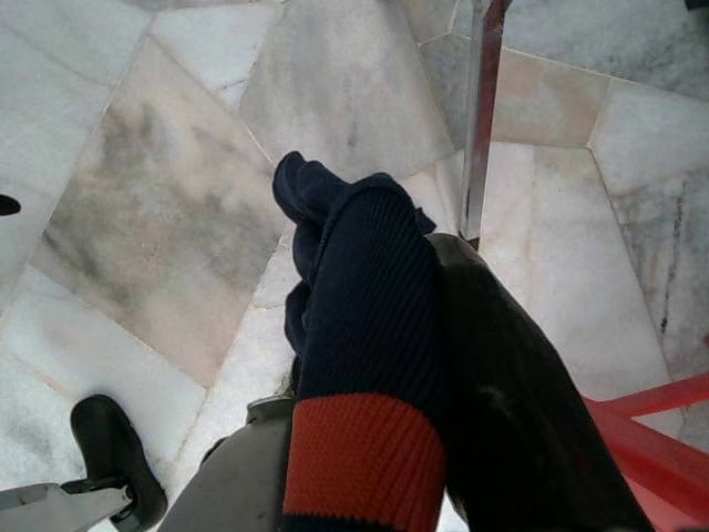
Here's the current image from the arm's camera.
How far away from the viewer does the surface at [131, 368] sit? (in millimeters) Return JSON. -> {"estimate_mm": 629}
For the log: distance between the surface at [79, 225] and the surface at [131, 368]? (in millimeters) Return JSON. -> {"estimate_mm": 219}
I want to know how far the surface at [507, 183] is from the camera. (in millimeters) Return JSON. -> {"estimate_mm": 666}
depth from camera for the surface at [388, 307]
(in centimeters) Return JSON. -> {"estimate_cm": 6.5}
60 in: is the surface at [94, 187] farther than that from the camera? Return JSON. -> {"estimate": false}
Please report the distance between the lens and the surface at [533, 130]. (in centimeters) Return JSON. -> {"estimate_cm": 67.1}
